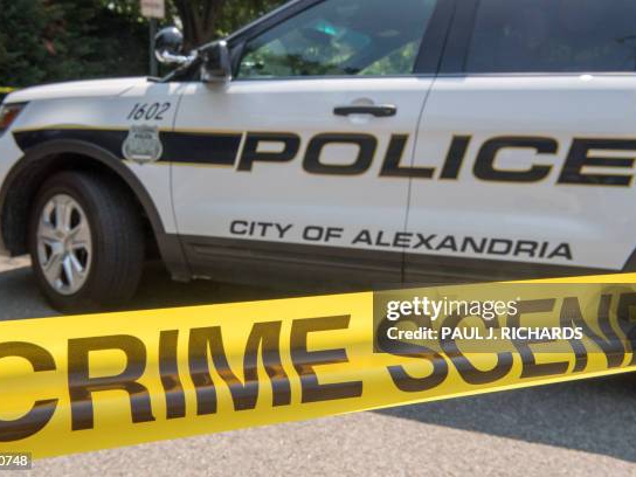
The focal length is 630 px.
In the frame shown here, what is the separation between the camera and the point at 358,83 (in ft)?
8.79

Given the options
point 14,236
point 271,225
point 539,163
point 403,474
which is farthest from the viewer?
point 14,236

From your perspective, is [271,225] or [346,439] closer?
[346,439]

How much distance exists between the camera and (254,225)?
2.85 metres

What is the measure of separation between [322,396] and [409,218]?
118 centimetres

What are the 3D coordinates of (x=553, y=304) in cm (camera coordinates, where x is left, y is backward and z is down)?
(-77, -206, 22)

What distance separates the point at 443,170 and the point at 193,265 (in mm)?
1319

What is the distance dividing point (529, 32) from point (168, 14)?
36.1 feet

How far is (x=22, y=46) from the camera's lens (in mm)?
8922

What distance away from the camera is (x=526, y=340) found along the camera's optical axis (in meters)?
1.92

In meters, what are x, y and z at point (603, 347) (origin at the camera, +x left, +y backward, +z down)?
(-0.91, -2.00, 0.35)

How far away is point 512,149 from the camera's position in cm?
241

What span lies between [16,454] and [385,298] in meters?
1.01

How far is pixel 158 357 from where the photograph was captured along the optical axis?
4.73 ft

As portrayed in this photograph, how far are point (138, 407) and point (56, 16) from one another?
9.42m

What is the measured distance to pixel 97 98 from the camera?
3142mm

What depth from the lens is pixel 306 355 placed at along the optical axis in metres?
1.58

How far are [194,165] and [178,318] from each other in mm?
1522

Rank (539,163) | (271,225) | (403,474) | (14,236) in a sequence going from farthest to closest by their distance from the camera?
(14,236)
(271,225)
(539,163)
(403,474)

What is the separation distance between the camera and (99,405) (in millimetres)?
1365

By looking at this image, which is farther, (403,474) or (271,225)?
(271,225)

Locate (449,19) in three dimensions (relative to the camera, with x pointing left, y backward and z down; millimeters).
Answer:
(-551, -2630, -918)
